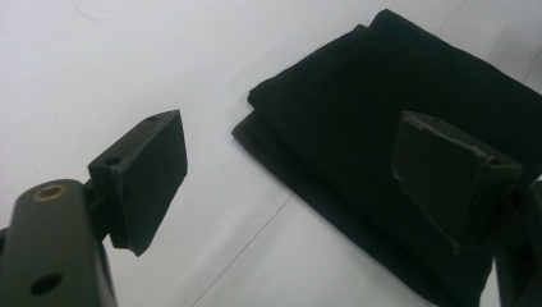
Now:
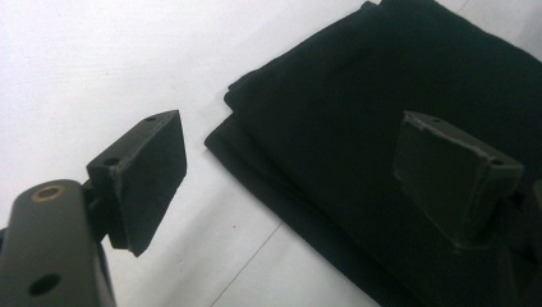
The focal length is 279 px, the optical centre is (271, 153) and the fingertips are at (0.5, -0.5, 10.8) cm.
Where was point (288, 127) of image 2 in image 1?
[297, 120]
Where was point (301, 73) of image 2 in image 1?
[306, 79]
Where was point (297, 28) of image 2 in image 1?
[303, 46]
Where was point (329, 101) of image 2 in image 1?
[329, 101]
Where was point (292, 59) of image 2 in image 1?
[299, 69]
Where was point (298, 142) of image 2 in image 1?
[306, 132]
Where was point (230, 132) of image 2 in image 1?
[253, 124]
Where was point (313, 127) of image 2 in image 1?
[318, 120]
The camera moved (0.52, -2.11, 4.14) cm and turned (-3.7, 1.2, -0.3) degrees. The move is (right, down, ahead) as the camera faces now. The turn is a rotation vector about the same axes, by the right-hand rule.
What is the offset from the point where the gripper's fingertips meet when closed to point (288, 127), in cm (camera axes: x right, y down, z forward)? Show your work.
In image 1: (297, 120)
Lens distortion: small
With the camera's turn undone = (297, 120) rotated by (3.7, -1.2, 0.3) degrees = (292, 102)
Parallax in y = 102 - 127 = -25 px
Pixels from centre = 102 - 153 = -51 px
Depth = (focal length * move down - pixels from centre * move ahead) / parallax = (279 * (-2.11) - (-51) * 4.14) / (-25) = (-588.69 - (-211.14)) / (-25) = -377.55 / (-25) = 15.1 cm
Right of the camera = (x - centre x) * depth / focal length = (288 - 271) * 15.1 / 279 = 0.9 cm
Down from the camera = (y - centre y) * depth / focal length = (127 - 153) * 15.1 / 279 = -1.4 cm
Offset = (right, down, depth) - fingertips = (0.9, -1.4, 15.1) - (0.5, -0.5, 10.8) = (0.4, -0.9, 4.3) cm
Is that point where the fingertips would close? no
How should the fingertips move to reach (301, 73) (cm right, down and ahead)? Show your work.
In image 1: (306, 79)
Lens distortion: small
With the camera's turn undone = (306, 79) rotated by (3.7, -1.2, 0.3) degrees = (301, 60)
Parallax in y = 60 - 73 = -13 px
Pixels from centre = 60 - 153 = -93 px
Depth = (focal length * move down - pixels from centre * move ahead) / parallax = (279 * (-2.11) - (-93) * 4.14) / (-13) = (-588.69 - (-385.02)) / (-13) = -203.67 / (-13) = 15.7 cm
Right of the camera = (x - centre x) * depth / focal length = (301 - 271) * 15.7 / 279 = 1.7 cm
Down from the camera = (y - centre y) * depth / focal length = (73 - 153) * 15.7 / 279 = -4.5 cm
Offset = (right, down, depth) - fingertips = (1.7, -4.5, 15.7) - (0.5, -0.5, 10.8) = (1.2, -4.0, 4.9) cm
Is that point where the fingertips would close? no
